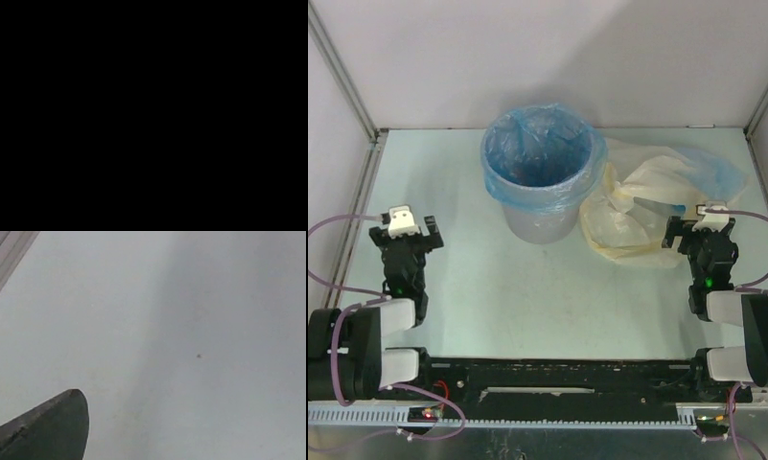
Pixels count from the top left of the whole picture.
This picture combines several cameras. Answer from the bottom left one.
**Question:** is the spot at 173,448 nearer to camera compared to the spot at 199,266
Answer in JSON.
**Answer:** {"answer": true}

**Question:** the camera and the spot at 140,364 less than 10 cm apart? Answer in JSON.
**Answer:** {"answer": false}

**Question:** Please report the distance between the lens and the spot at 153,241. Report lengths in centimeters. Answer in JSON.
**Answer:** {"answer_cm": 35.1}

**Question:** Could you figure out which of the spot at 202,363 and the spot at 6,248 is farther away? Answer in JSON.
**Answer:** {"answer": "spot at 6,248"}

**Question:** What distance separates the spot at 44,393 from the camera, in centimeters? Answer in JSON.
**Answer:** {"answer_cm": 29.2}

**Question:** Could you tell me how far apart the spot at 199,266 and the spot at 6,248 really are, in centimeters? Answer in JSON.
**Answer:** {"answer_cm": 15.6}

